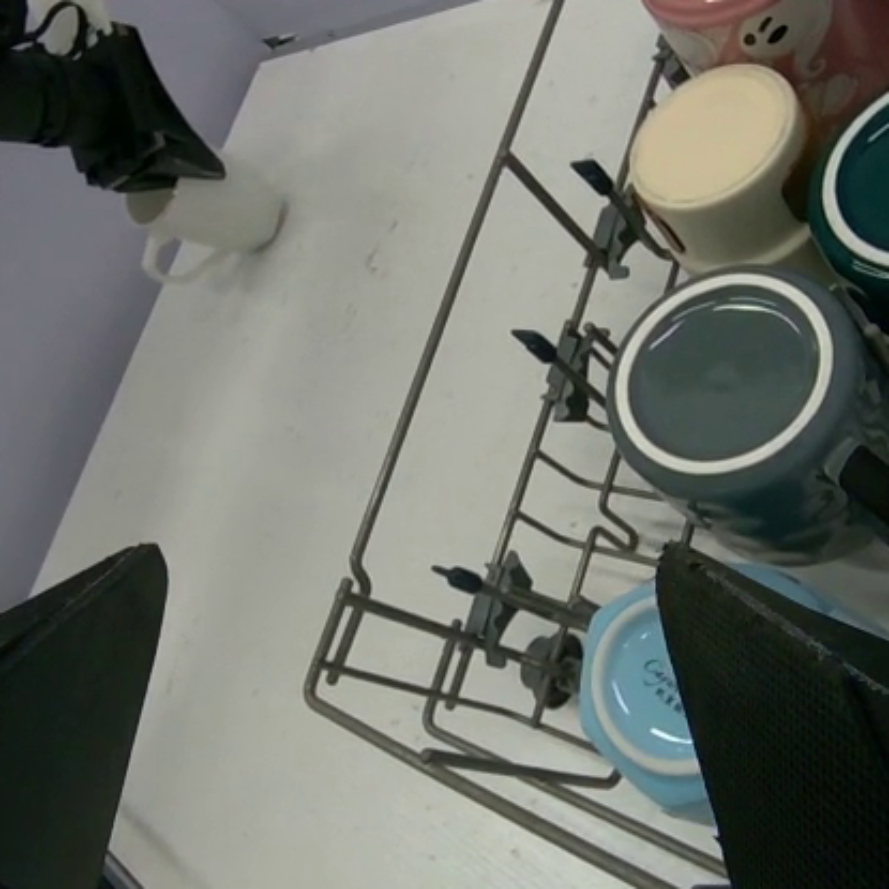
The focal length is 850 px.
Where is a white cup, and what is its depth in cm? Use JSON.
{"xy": [232, 213], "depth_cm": 68.9}
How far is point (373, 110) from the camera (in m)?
0.705
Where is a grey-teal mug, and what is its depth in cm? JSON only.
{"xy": [761, 416], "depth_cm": 25.8}
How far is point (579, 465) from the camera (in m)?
0.453
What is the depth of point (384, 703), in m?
0.482
